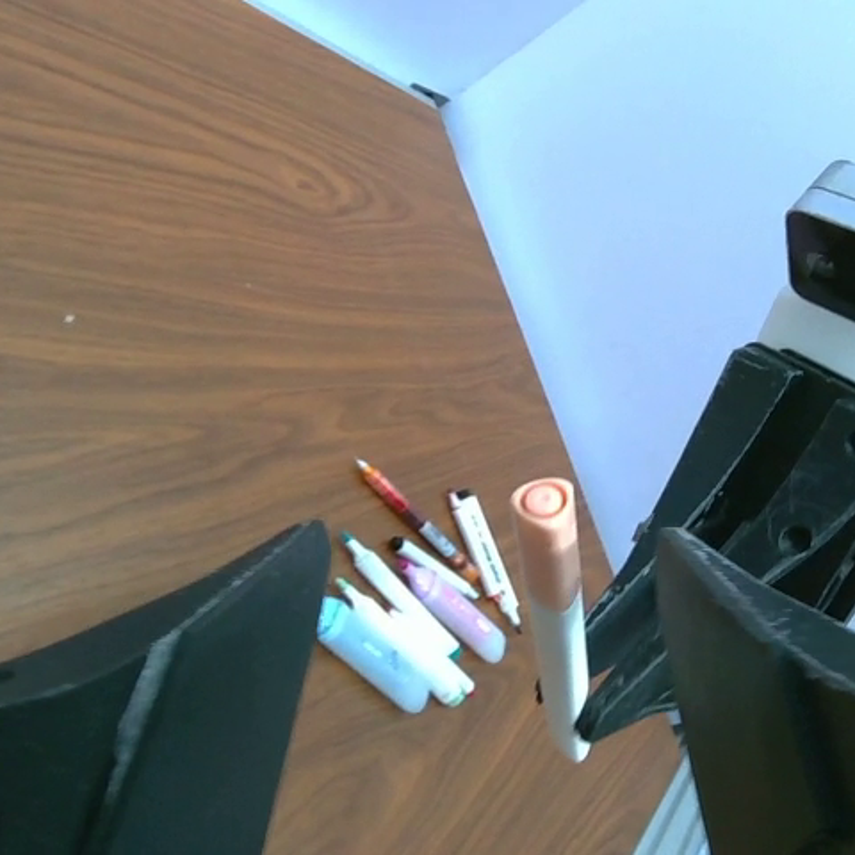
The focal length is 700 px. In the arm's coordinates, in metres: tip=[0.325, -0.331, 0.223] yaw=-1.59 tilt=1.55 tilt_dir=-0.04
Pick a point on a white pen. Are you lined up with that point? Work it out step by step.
White pen: at (471, 521)
Spot straight below the gripper: (30, 733)
Error right in the image ~ 0.214 m
Error up in the image ~ 0.198 m
Image right, in the arm's axes = (cos(yaw), sin(yaw)) = (cos(-1.59), sin(-1.59)) = (-0.019, -1.000)
Image up, in the arm's axes = (-sin(yaw), cos(yaw)) = (1.000, -0.019)
Move = error right * image right + error up * image up = 0.214 * (-0.019, -1.000) + 0.198 * (1.000, -0.019) = (0.194, -0.218) m
Target = tip + move = (0.325, -0.331) + (0.194, -0.218) = (0.519, -0.549) m
Length of the move = sqrt(0.194**2 + (-0.218)**2) = 0.292 m
Lined up (within 0.02 m)? 0.292 >= 0.02, so no
